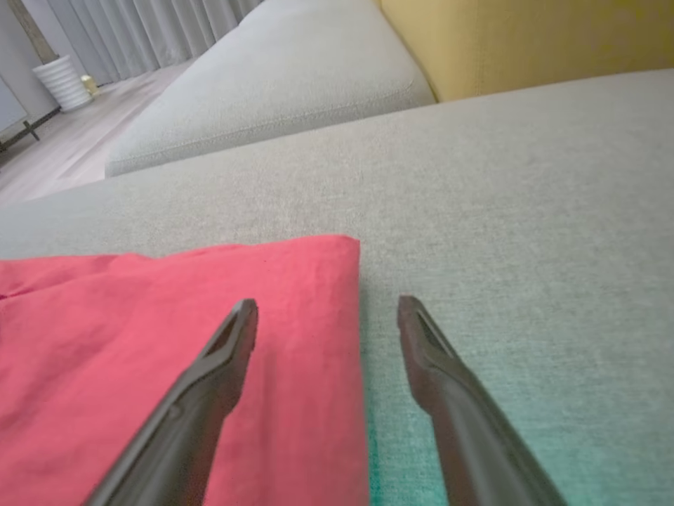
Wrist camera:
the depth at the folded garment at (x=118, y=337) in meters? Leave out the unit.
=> 0.126
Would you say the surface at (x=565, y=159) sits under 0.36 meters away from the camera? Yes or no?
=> yes
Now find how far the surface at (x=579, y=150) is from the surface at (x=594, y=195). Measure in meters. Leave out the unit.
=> 0.050
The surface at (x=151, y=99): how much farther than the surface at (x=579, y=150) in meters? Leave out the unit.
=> 2.228
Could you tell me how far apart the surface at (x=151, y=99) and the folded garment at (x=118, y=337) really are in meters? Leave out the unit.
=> 2.849
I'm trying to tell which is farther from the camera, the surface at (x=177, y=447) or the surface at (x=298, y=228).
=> surface at (x=298, y=228)
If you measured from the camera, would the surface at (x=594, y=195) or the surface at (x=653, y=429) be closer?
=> surface at (x=653, y=429)
